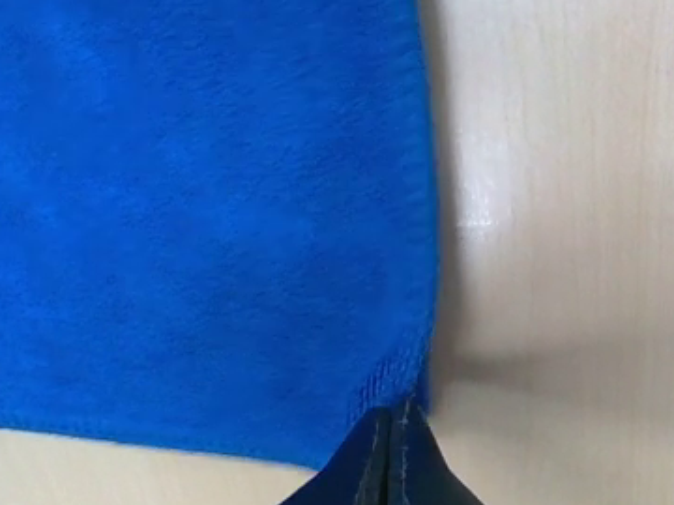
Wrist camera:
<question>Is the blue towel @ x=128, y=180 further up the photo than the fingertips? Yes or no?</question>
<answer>yes</answer>
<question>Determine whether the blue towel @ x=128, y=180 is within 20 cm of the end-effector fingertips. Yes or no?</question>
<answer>yes</answer>
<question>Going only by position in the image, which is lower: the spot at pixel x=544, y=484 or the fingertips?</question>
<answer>the spot at pixel x=544, y=484</answer>
